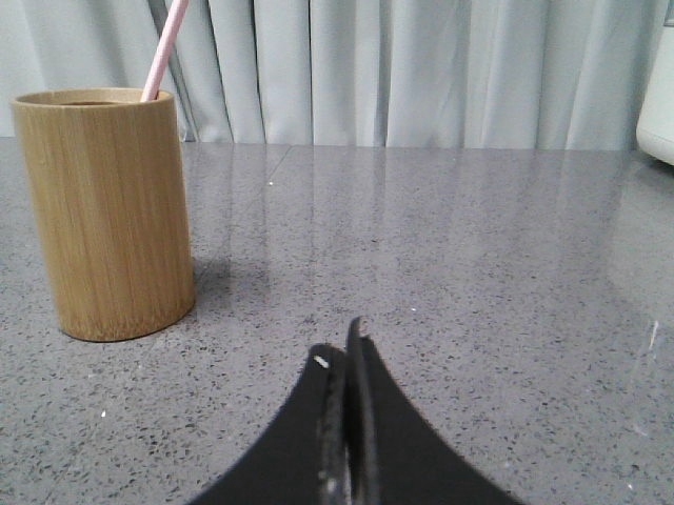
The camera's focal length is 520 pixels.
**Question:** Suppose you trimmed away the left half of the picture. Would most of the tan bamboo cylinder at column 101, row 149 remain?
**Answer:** no

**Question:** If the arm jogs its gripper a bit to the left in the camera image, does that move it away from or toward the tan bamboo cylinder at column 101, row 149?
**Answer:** toward

